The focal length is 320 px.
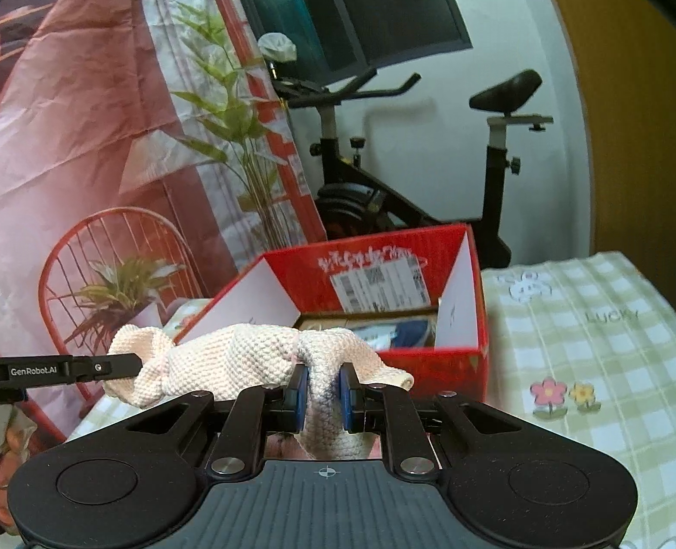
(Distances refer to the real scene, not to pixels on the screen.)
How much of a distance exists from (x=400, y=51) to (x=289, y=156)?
29.27 inches

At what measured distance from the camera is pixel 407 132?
121.5cm

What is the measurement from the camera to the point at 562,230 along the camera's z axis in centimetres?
104.7

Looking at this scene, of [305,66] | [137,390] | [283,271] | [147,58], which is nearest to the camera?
[137,390]

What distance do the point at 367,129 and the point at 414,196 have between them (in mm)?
354

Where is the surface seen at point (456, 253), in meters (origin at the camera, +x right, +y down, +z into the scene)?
(0.151, -0.028, 0.392)

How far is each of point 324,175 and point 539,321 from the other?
99.6cm

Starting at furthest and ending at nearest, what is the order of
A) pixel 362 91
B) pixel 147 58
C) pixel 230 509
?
pixel 362 91 > pixel 147 58 > pixel 230 509

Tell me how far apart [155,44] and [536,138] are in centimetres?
127.2

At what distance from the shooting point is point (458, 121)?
1081mm

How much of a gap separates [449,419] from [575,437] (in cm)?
25.5

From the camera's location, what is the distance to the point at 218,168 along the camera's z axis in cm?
82.1

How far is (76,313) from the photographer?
0.516m

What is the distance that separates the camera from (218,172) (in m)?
0.825

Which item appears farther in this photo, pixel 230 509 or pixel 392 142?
pixel 392 142

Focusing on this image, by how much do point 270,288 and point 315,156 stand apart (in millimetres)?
866

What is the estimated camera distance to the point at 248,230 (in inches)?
36.26

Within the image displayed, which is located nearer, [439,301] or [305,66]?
[439,301]

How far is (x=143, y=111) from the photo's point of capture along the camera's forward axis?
0.617 m

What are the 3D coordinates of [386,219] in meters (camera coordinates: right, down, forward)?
(0.175, -0.201, 1.153)

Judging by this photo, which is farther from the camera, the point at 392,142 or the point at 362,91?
the point at 392,142

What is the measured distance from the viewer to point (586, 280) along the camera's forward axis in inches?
15.76

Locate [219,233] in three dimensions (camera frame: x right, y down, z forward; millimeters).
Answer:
(-323, -116, 841)
